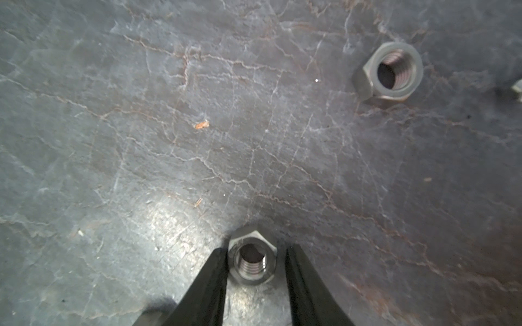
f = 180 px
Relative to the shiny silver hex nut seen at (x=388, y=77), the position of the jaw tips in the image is lower.
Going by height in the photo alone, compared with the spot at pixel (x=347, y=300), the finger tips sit higher.
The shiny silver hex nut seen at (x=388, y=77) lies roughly 11.2 cm from the fingertips.
